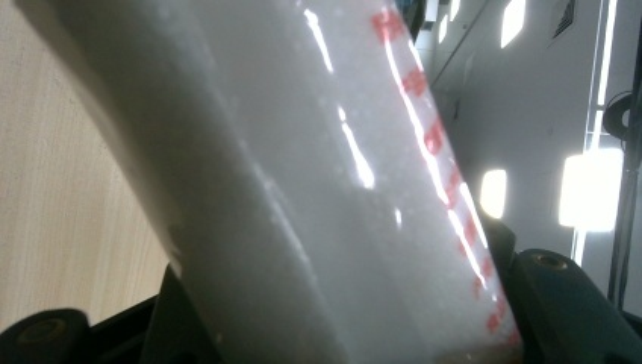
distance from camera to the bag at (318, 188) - 5.3 cm
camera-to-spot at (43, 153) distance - 17.1 cm
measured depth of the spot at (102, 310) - 23.3 cm
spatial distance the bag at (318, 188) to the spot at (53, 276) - 21.3 cm
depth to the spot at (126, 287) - 25.6 cm
